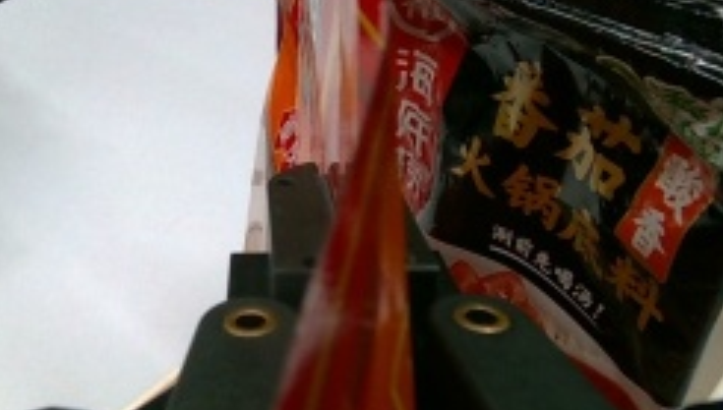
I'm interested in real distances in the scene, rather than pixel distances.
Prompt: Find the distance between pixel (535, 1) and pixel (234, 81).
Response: 34.4 cm

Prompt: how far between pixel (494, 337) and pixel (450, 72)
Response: 14.9 cm

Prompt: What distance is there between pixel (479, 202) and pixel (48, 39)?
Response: 44.4 cm

